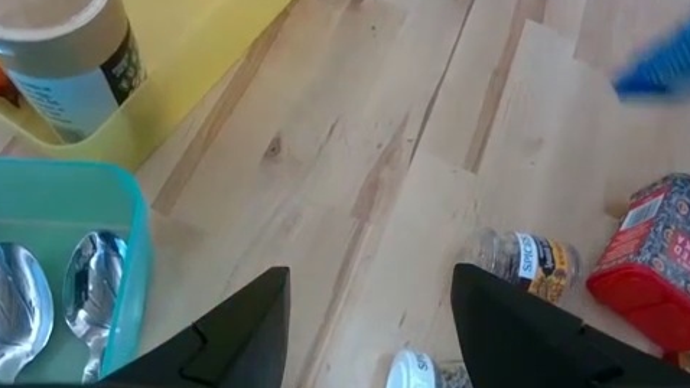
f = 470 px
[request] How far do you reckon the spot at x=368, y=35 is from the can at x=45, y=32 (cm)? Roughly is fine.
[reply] 22 cm
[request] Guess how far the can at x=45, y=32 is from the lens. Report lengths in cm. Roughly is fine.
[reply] 18 cm
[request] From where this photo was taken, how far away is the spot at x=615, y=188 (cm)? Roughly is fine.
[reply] 33 cm
